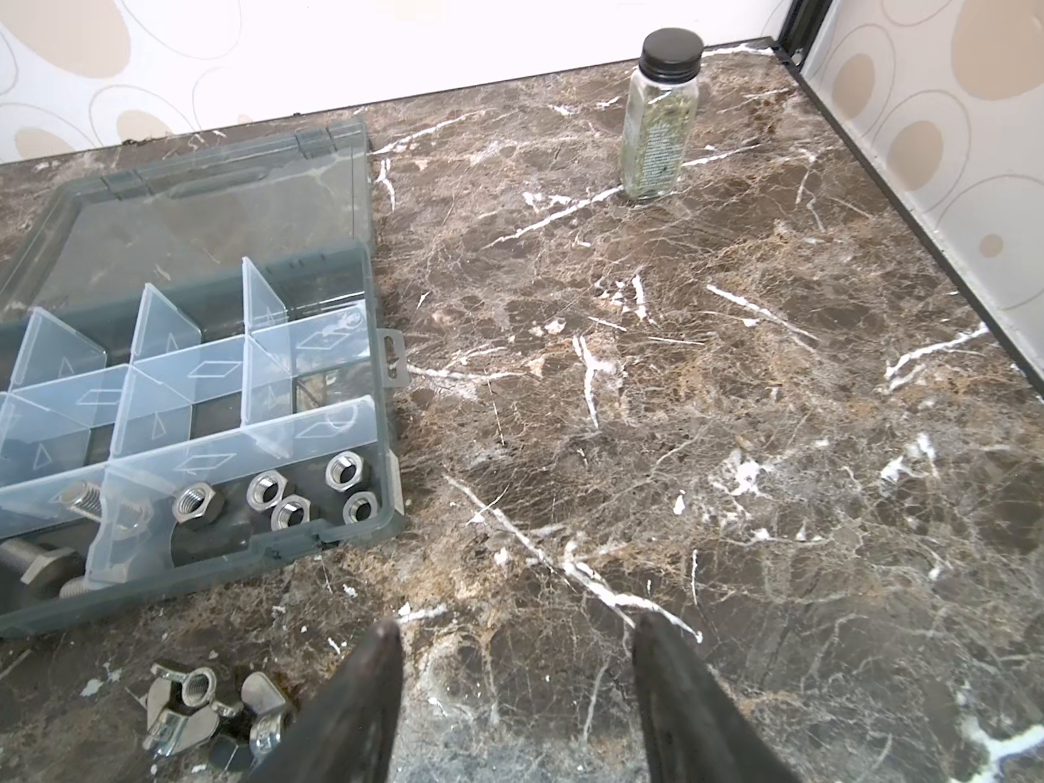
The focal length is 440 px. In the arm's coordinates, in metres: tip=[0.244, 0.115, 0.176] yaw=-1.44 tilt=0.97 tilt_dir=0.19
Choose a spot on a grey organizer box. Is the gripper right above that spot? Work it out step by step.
Grey organizer box: pixel (179, 572)
Going straight down, the gripper lands at: (545, 643)
Gap right in the picture ≈ -0.183 m
Gap up in the picture ≈ 0.032 m
Picture right, in the arm's axes = (cos(yaw), sin(yaw)) = (cos(-1.44), sin(-1.44)) = (0.130, -0.991)
Picture up, in the arm's axes = (-sin(yaw), cos(yaw)) = (0.991, 0.130)
Move = gap right * picture right + gap up * picture up = -0.183 * (0.130, -0.991) + 0.032 * (0.991, 0.130) = (0.008, 0.186) m
New position = tip + move = (0.244, 0.115) + (0.008, 0.186) = (0.252, 0.301) m
Length of the move = sqrt(0.008^2 + 0.186^2) = 0.186 m
Lined up (within 0.02 m)? 0.186 >= 0.02, so no
